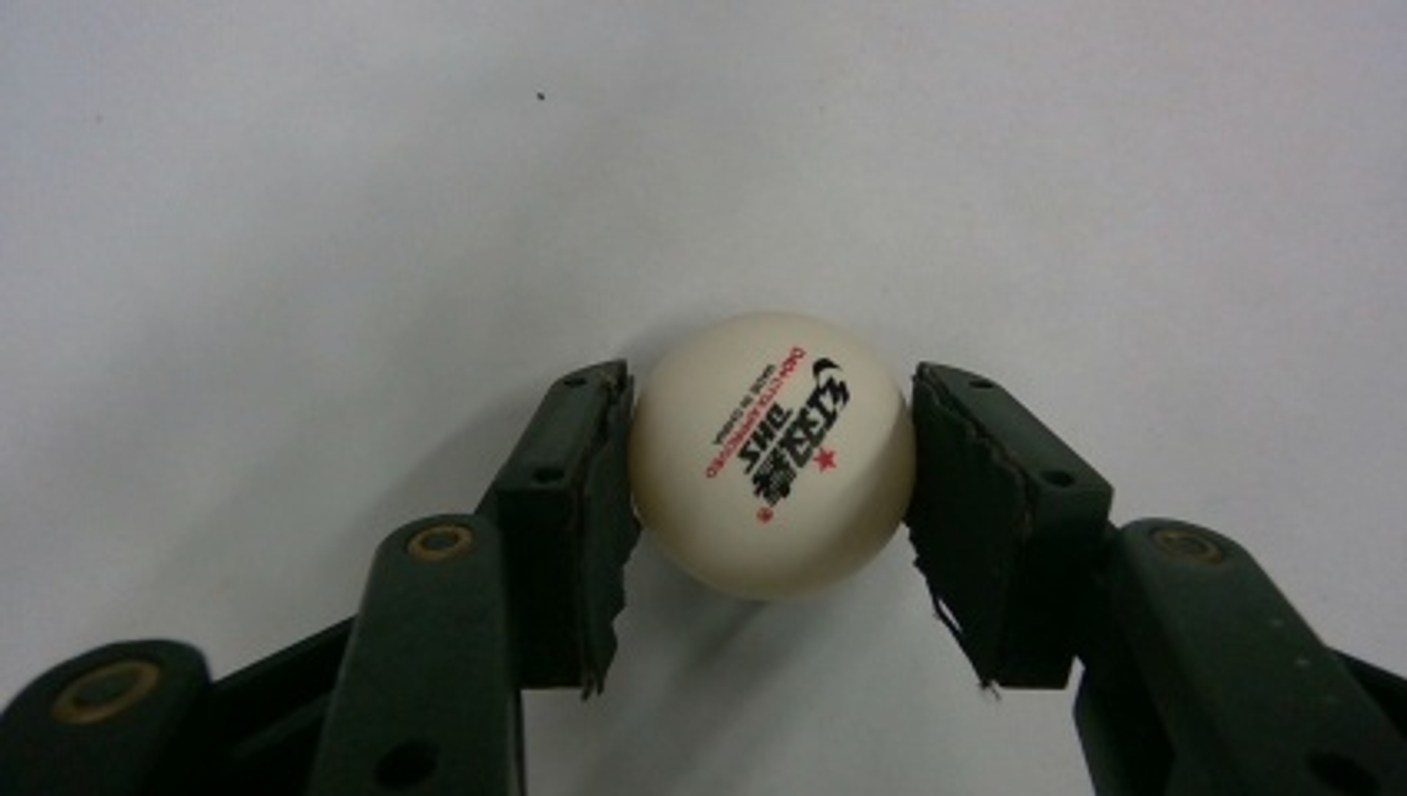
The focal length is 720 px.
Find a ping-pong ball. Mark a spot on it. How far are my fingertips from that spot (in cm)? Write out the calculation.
Where the fingertips would meet: pixel (768, 439), depth ~ 11.2 cm
Ping-pong ball: pixel (774, 426), depth ~ 7.6 cm
Forward = object depth - fingertip depth = 7.6 - 11.2 = -3.6 cm
Right of the fingertips ~ -0.3 cm
Down from the fingertips ~ -0.4 cm
Distance = sqrt(forward**2 + right**2 + down**2) = sqrt((-3.6)**2 + (-0.3)**2 + (-0.4)**2) = 3.6 cm
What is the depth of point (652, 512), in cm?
8.2
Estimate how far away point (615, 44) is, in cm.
12.4
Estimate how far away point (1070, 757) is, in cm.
12.3
